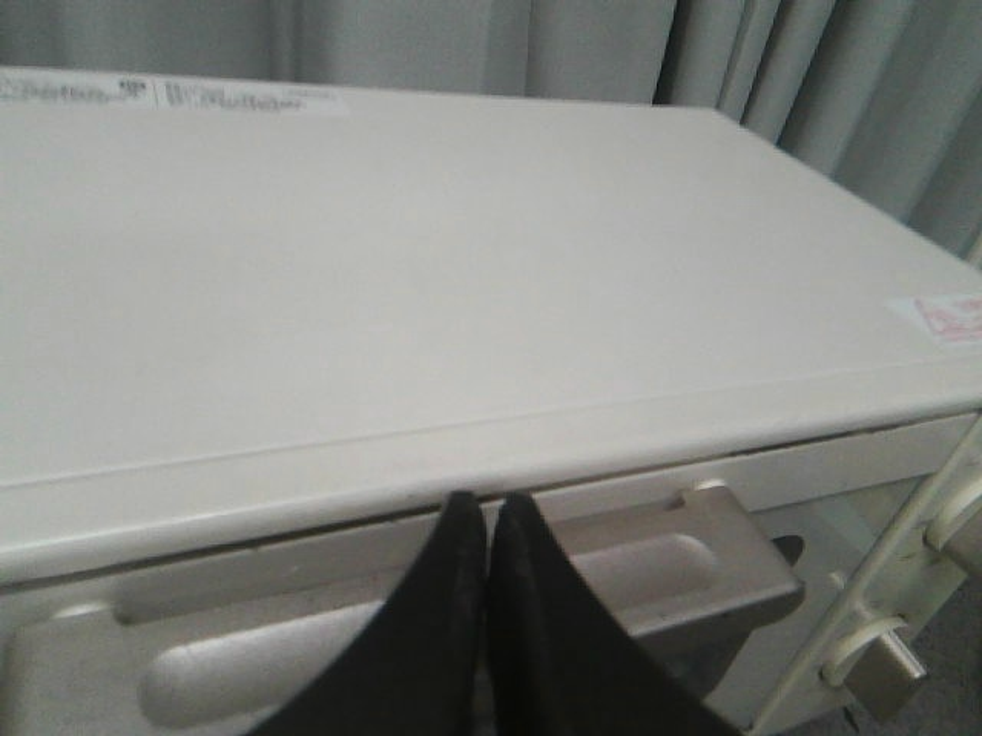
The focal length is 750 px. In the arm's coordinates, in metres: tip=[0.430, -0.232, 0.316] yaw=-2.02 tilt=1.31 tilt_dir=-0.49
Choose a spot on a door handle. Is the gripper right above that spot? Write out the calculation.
Door handle: pixel (662, 580)
Where the gripper would land: (487, 557)
Gap right in the image ~ 0.034 m
Gap up in the image ~ 0.010 m (measured parallel to the ground, though from here the point appears below the landing spot)
Image right, in the arm's axes = (cos(yaw), sin(yaw)) = (cos(-2.02), sin(-2.02)) = (-0.434, -0.901)
Image up, in the arm's axes = (-sin(yaw), cos(yaw)) = (0.901, -0.434)
Move = gap right * image right + gap up * image up = 0.034 * (-0.434, -0.901) + 0.010 * (0.901, -0.434) = (-0.006, -0.035) m
Goal = tip + move = (0.430, -0.232) + (-0.006, -0.035) = (0.424, -0.267) m
Distance to move = sqrt((-0.006)**2 + (-0.035)**2) = 0.036 m
Lined up (within 0.02 m)? 0.036 >= 0.02, so no
